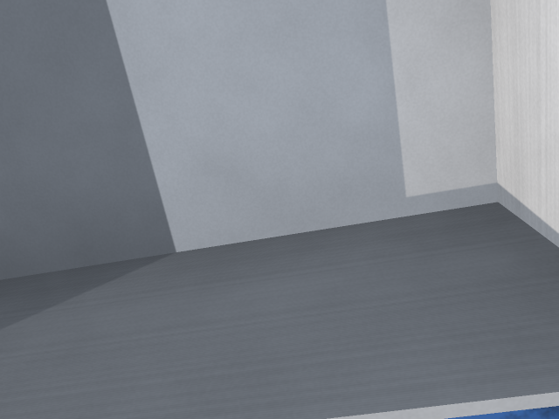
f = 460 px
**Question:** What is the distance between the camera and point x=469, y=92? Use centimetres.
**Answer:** 13.4 cm, roughly.

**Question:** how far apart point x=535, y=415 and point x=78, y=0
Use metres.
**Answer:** It comes to 0.211 m.

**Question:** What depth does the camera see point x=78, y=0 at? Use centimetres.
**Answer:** The depth is 13.0 cm.

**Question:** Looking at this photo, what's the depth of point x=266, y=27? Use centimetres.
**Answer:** I'd say 13.0 cm.

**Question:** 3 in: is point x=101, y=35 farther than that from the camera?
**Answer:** Yes

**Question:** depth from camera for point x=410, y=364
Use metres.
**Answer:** Somewhere near 0.081 m.

